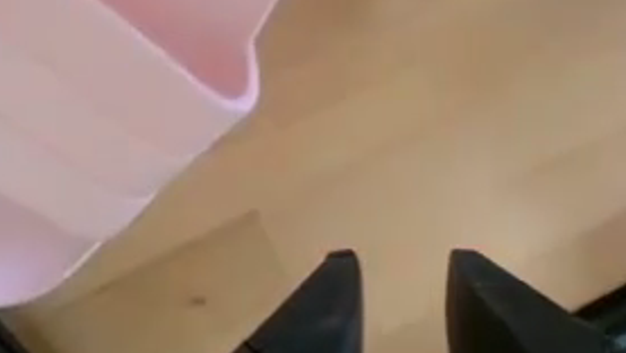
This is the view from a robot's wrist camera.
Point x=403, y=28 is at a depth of 27.9 centimeters.
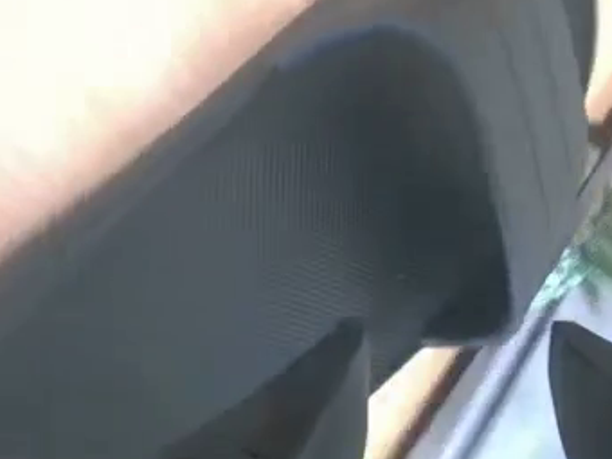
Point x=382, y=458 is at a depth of 39.7 centimeters.
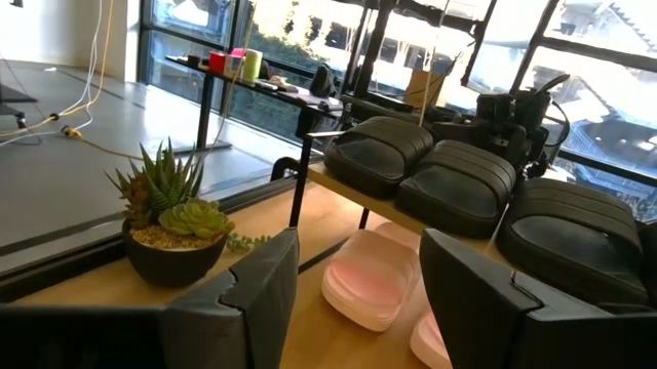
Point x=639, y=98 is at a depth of 264.2 centimeters.
